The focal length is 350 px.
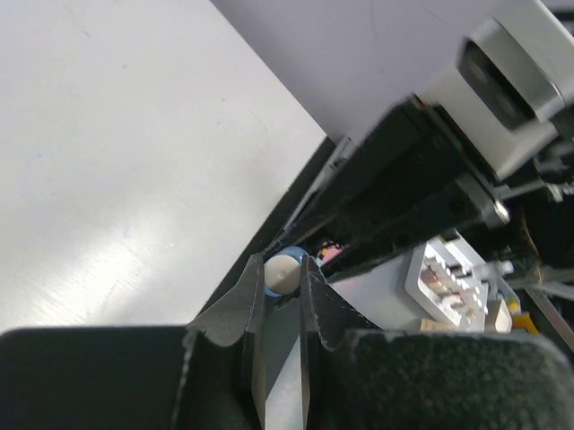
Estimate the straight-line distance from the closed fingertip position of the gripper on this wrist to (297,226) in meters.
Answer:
0.058

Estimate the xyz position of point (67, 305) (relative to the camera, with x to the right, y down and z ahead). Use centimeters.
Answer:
(-26.9, 10.3, 42.3)

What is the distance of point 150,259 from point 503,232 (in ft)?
6.421

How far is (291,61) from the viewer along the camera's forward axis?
785 mm

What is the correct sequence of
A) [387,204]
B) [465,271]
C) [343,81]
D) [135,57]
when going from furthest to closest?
[465,271], [343,81], [135,57], [387,204]

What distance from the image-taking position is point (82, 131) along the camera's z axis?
494 millimetres

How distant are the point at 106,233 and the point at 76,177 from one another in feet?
0.279

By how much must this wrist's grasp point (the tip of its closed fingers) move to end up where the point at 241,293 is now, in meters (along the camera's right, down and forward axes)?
(-0.012, 0.004, -0.050)

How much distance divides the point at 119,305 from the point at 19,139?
0.247 meters

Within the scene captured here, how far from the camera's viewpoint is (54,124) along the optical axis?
0.474 metres

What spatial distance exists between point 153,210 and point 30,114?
19.8cm

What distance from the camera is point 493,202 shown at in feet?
0.554

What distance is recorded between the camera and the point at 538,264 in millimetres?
2111

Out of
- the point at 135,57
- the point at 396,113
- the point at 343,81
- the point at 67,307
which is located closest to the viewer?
the point at 396,113

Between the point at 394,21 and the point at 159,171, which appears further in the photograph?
the point at 394,21

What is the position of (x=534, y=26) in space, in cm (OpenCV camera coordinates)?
(8.8, -7.0, 12.5)

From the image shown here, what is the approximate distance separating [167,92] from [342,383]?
63.6 cm

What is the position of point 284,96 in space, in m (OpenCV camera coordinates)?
(-0.009, -0.273, 0.772)

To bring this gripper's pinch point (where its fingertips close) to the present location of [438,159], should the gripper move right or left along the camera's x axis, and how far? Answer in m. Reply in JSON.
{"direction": "right", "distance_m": 0.078}

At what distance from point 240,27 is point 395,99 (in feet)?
1.249

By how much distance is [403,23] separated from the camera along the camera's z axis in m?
0.640

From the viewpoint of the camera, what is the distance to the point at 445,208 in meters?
0.174

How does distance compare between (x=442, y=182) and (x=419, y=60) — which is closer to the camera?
(x=442, y=182)

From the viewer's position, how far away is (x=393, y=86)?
0.722 metres

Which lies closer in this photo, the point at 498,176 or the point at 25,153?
the point at 498,176

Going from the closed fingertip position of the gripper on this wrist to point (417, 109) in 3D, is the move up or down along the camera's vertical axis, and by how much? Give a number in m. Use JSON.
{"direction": "up", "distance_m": 0.072}

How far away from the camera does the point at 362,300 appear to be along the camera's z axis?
725 mm
